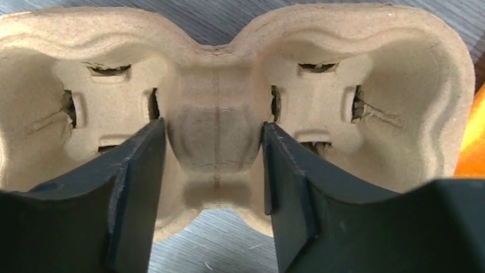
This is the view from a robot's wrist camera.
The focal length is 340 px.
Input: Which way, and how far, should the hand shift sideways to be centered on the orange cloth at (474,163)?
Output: Right 0.149 m
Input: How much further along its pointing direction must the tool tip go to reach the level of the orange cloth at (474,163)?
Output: 0.008 m
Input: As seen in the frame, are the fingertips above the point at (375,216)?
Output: Yes
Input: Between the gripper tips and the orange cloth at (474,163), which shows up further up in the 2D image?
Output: The gripper tips
